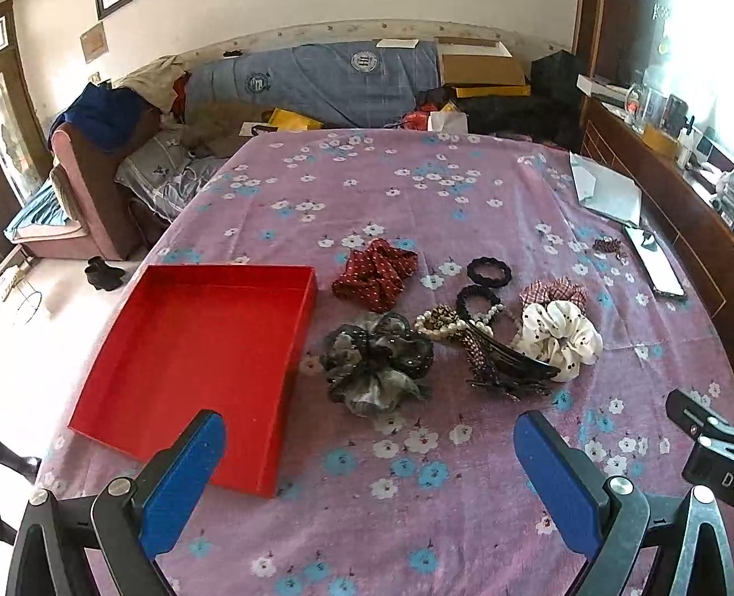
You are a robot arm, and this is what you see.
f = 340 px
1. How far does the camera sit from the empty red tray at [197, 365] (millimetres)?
Maybe 321 millimetres.
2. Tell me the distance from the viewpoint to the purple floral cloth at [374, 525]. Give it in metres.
Maybe 0.22 metres.
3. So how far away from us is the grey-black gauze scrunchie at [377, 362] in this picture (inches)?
11 inches.
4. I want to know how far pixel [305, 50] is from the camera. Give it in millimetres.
I'd say 1411 millimetres.
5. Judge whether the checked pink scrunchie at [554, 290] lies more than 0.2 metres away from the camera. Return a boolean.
True
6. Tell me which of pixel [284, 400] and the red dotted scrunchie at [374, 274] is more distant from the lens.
The red dotted scrunchie at [374, 274] is further away.
